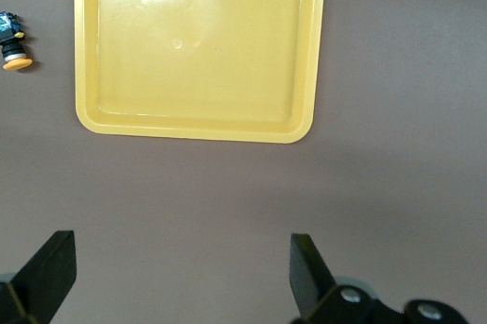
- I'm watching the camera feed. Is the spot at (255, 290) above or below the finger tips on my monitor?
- Below.
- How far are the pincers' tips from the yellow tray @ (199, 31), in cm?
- Approx. 39.8 cm.
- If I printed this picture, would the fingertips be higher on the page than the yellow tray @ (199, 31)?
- No.
